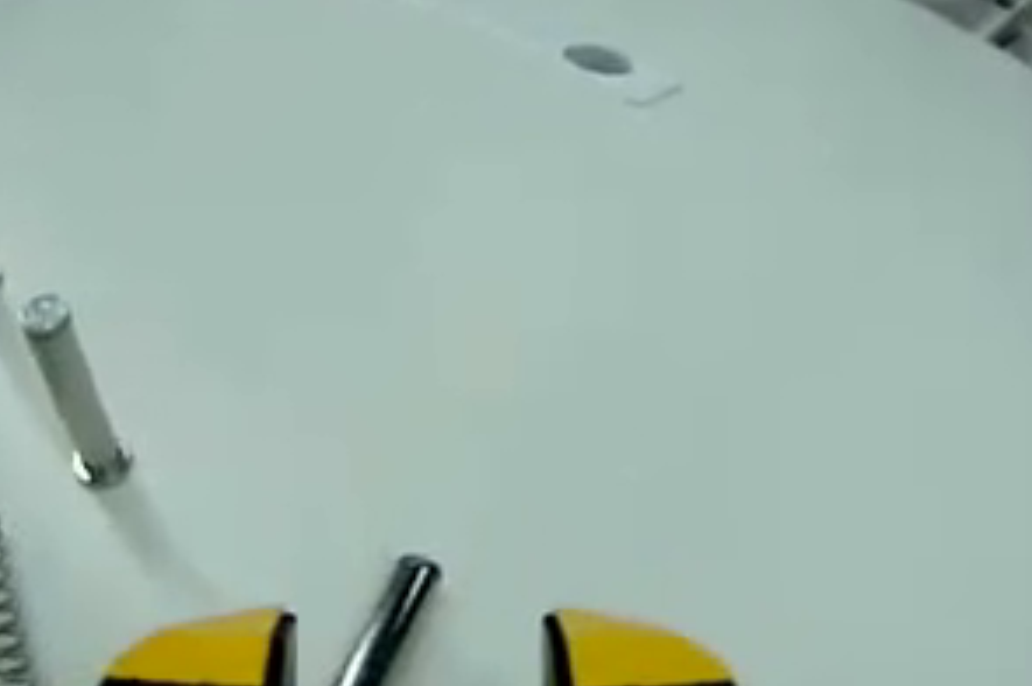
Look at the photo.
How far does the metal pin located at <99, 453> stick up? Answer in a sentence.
In this pose, the height of the metal pin located at <99, 453> is 0.058 m.
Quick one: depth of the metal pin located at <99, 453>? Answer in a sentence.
The metal pin located at <99, 453> sits 0.174 m from the camera.
